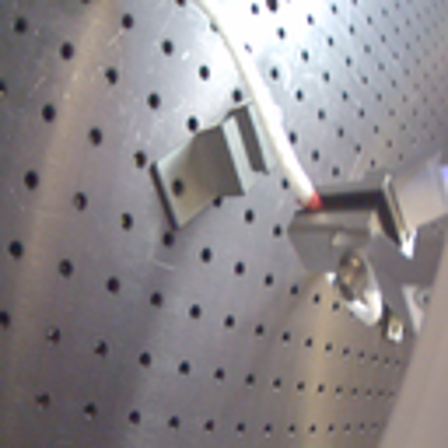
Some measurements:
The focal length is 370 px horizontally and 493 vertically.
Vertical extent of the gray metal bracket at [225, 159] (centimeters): 2.9
